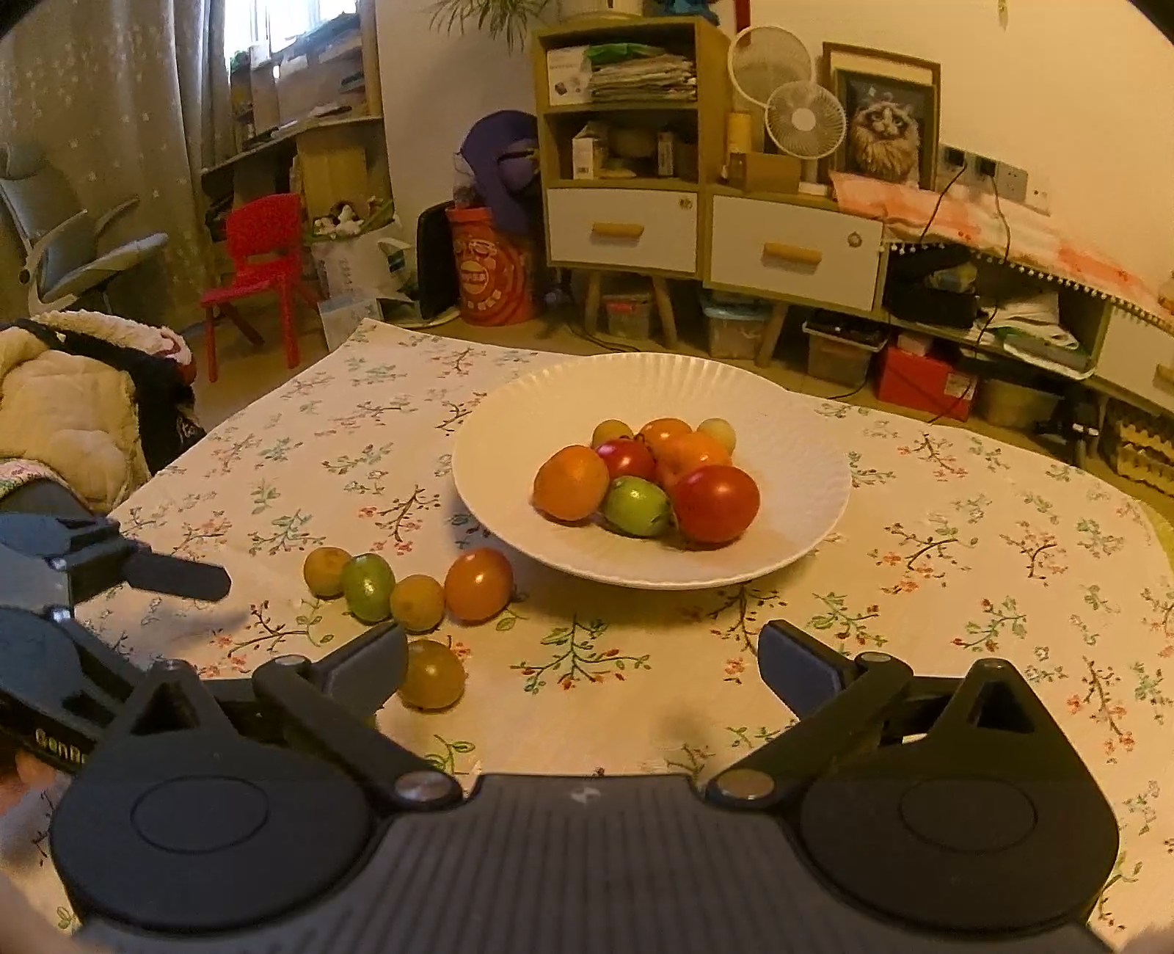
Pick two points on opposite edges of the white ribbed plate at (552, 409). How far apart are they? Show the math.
Real size ≈ 20.2 cm
Opposite edges: (453, 462), (850, 480)
Size in pixels = √((850 - 453)² + (480 - 462)²) = 397 px
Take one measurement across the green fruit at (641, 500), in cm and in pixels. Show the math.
Real size ≈ 2.7 cm
Opposite edges: (630, 534), (648, 481)
Size in pixels = √((648 - 630)² + (534 - 481)²) = 56 px
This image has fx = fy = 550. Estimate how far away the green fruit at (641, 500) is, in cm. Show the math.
Distance = focal length · real size / size in pixels = 550 · 2.7 / 56 = 26.5 cm
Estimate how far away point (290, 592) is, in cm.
26.2
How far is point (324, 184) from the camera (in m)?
1.436
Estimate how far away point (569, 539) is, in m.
0.248
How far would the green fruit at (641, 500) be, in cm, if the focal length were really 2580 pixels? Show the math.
Distance = focal length · real size / size in pixels = 2580 · 2.7 / 56 = 124.4 cm
